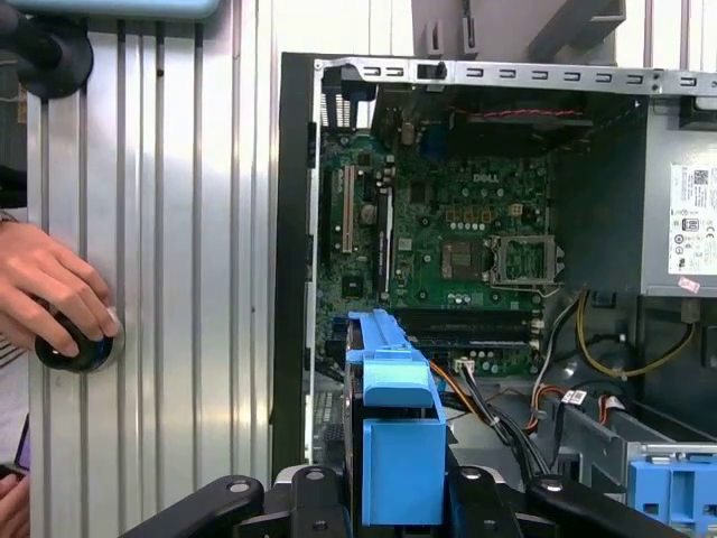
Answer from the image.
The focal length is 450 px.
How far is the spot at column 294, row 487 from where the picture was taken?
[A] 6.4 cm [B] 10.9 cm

[B] 10.9 cm

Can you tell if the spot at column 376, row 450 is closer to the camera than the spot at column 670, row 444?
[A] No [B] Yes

[B] Yes

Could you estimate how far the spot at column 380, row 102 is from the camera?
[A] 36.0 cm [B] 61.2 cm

[A] 36.0 cm

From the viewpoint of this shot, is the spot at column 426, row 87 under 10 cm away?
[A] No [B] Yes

[A] No

